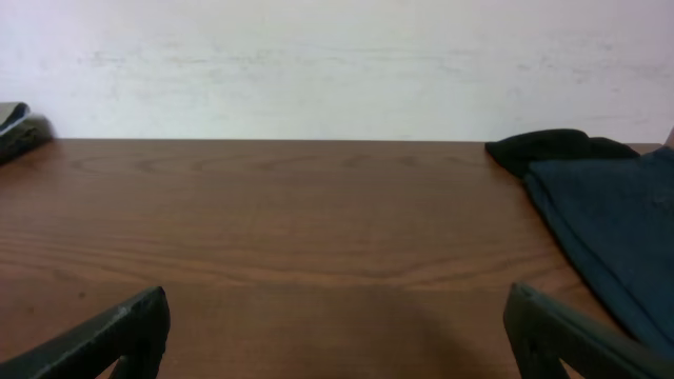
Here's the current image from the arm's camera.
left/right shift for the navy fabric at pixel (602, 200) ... Right: 30.9 centimetres
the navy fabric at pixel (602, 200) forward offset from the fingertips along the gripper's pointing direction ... 28.0 centimetres
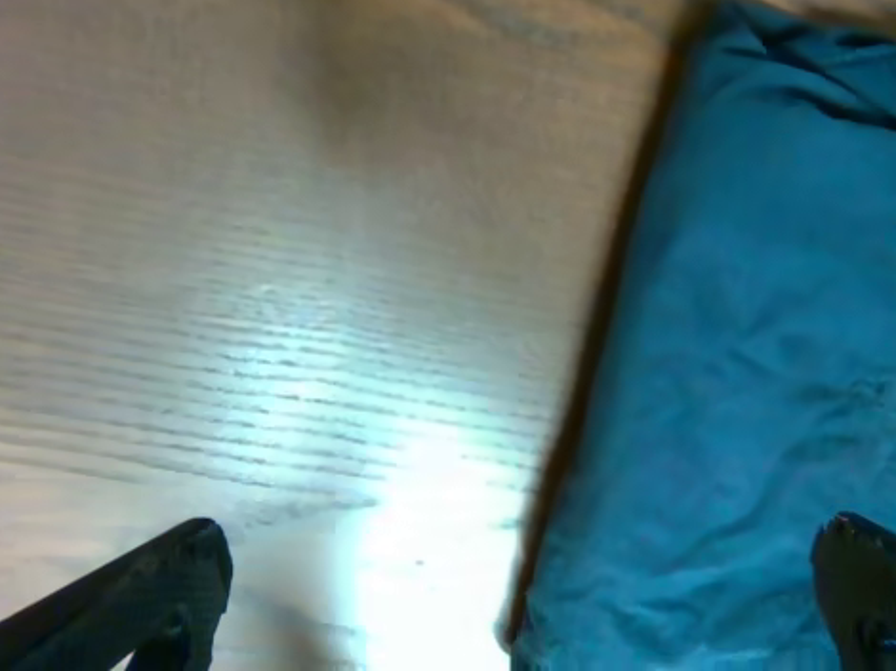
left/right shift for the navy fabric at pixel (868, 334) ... Right: 13.4 centimetres
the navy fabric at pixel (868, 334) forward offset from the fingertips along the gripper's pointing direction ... 14.3 centimetres
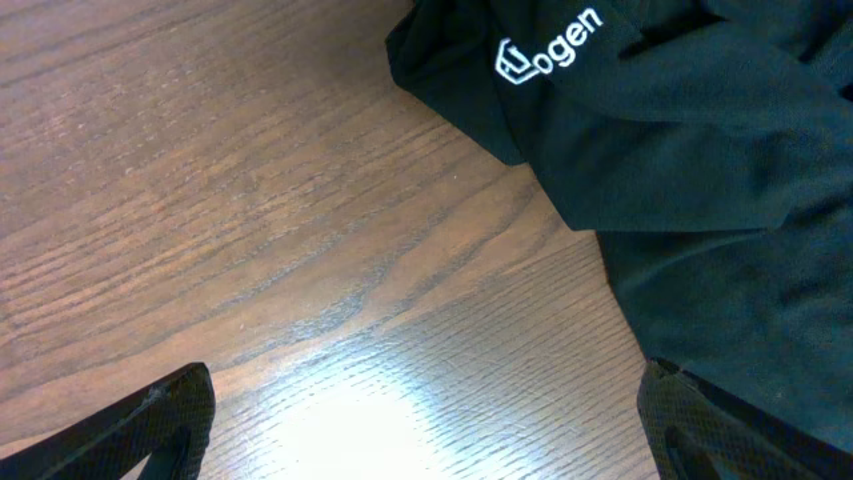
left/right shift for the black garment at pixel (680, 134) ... Right: 12.3 centimetres
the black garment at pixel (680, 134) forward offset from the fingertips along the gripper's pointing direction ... 13.7 centimetres
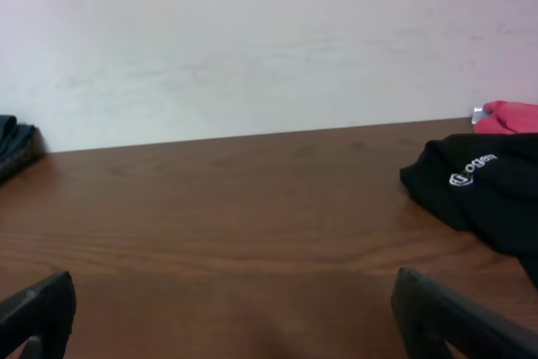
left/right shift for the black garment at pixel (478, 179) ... Right: 24.9 centimetres
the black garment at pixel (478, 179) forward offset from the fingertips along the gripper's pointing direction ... 22.5 centimetres
